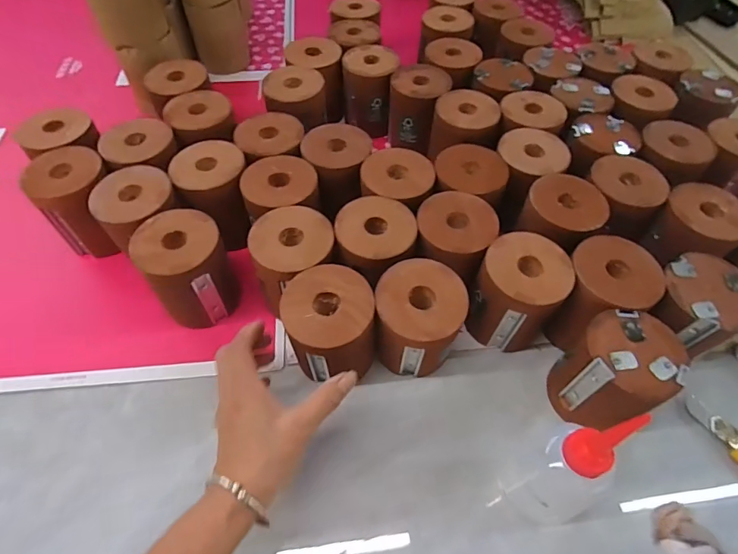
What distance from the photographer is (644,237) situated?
0.490 metres

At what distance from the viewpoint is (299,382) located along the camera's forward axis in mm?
450

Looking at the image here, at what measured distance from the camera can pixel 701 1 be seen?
2.798 ft

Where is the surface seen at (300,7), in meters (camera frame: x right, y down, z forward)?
(-0.142, -0.560, 0.907)

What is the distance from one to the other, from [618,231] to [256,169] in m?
0.399

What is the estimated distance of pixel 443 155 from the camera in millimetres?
487

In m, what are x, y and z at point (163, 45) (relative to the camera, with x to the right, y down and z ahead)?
(-0.289, -0.325, 0.615)

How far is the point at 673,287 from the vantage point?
39.1cm

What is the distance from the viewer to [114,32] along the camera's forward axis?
1.906 ft

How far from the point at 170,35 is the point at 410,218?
0.487m

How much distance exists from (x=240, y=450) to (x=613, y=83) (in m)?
0.616

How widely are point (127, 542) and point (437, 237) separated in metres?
0.370

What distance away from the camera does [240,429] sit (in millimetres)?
317

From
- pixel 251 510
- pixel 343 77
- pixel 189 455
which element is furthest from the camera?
pixel 343 77

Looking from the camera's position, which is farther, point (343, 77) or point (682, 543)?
point (343, 77)

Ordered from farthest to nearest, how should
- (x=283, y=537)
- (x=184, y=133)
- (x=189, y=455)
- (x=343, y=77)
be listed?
(x=343, y=77) → (x=184, y=133) → (x=189, y=455) → (x=283, y=537)

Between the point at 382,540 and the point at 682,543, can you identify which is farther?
the point at 382,540

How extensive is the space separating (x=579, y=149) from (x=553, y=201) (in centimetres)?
11.2

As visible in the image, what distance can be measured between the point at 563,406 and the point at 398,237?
0.221m

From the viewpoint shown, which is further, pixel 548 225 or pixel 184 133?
pixel 184 133

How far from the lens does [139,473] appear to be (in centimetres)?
39.4

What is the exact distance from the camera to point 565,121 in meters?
0.528

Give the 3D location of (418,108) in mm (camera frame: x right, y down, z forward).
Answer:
(63, -215, 561)
